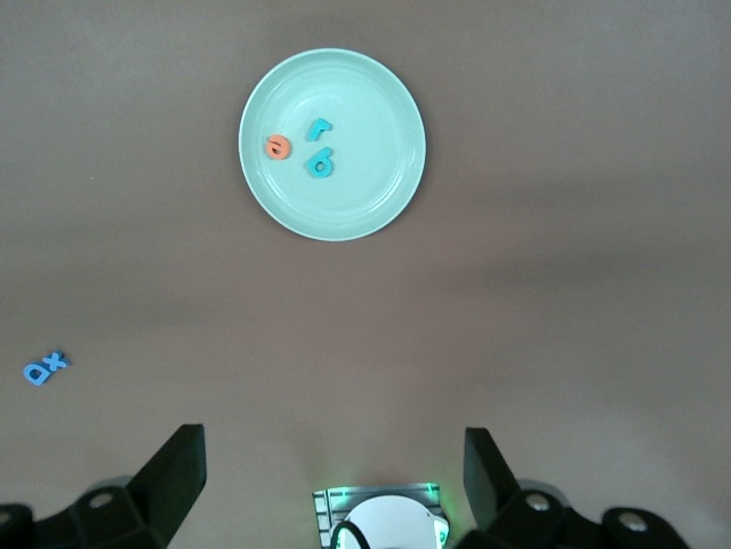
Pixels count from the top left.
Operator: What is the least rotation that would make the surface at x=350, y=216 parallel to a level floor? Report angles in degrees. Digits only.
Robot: 22
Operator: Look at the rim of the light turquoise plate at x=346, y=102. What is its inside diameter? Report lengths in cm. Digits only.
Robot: 19
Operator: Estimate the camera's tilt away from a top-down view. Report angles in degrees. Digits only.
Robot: 21
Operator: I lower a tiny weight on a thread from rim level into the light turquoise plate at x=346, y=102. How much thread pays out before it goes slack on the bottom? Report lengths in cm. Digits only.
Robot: 2
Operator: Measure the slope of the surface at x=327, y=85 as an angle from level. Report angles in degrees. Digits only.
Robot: 8
